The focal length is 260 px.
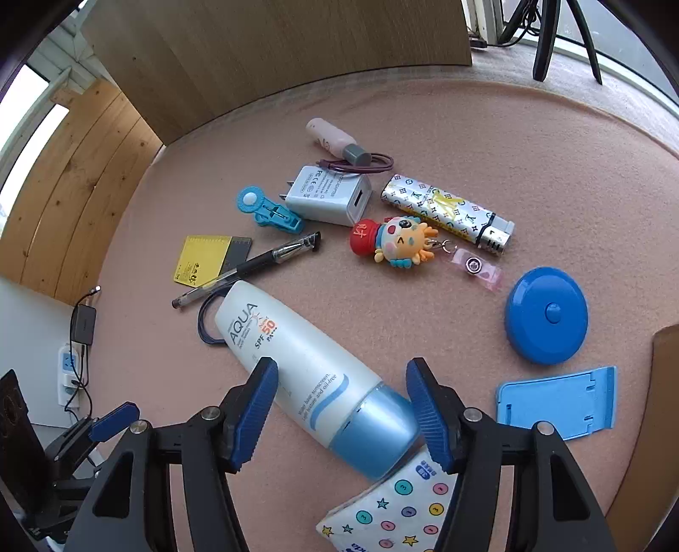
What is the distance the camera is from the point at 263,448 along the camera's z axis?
140mm

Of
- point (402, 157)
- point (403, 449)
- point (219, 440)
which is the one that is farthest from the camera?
point (402, 157)

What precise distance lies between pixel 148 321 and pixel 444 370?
0.273 metres

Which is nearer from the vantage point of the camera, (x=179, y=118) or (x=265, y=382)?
(x=265, y=382)

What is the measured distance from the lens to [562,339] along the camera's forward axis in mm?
91

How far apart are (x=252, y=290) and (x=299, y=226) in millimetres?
53

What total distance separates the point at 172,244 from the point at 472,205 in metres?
0.279

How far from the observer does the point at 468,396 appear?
112 mm

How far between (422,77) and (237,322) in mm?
283

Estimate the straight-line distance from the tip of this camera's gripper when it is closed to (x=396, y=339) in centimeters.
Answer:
3.1

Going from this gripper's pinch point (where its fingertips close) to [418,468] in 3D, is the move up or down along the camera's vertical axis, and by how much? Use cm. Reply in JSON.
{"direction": "down", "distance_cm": 3.7}

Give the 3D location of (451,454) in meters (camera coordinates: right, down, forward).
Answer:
(0.032, 0.047, 0.060)

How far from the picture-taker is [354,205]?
5.85 inches

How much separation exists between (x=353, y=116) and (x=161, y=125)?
1.332 feet

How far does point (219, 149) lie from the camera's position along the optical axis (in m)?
0.267

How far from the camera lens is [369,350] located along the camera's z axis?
0.137 meters

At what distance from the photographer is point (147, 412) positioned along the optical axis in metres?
0.188

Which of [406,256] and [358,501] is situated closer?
[358,501]

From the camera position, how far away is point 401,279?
14.2cm

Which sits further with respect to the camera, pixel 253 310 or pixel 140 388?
pixel 140 388

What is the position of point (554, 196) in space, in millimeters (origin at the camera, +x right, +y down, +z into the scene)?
(140, -63, 119)

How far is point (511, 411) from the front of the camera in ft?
0.321

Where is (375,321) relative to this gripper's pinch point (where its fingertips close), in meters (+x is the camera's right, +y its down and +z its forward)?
(0.017, -0.021, 0.011)

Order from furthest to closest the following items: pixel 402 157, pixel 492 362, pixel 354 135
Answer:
pixel 354 135
pixel 402 157
pixel 492 362

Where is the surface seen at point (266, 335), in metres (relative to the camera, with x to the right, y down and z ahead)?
(-0.039, 0.022, 0.131)

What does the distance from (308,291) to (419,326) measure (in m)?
0.070

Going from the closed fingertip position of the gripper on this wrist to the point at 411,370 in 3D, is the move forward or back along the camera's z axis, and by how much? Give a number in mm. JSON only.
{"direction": "back", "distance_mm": 21}
